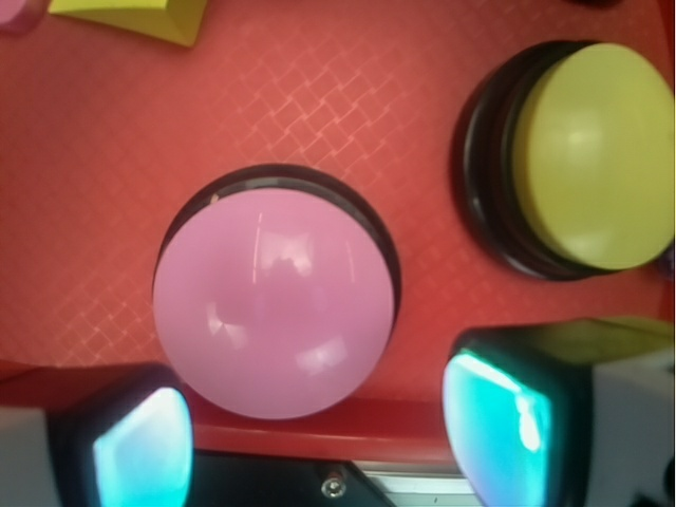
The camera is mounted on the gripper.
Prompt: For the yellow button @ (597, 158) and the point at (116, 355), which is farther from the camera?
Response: The point at (116, 355)

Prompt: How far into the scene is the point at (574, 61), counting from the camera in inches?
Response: About 4 in

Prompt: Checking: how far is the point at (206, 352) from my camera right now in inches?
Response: About 4 in

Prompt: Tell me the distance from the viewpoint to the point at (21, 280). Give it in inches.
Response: About 5 in

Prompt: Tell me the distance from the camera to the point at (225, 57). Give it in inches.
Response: About 5 in

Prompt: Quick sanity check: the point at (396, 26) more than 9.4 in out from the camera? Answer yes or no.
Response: No

